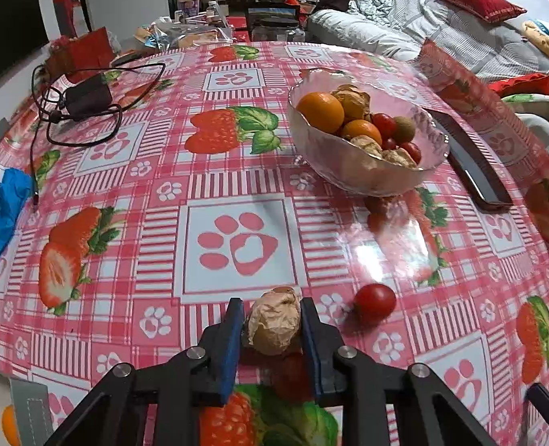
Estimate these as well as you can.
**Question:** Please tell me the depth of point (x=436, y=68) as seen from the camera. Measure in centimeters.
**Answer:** That's 33.9 centimeters.

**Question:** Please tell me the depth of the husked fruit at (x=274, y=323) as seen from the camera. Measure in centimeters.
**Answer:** That's 9.6 centimeters.

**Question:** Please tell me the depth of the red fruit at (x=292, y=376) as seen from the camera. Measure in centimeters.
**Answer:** That's 9.6 centimeters.

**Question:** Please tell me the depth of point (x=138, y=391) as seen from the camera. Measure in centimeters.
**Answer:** That's 5.6 centimeters.

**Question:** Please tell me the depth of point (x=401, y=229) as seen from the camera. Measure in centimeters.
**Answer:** That's 15.6 centimeters.

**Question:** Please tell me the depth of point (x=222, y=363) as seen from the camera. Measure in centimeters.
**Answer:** That's 7.1 centimeters.

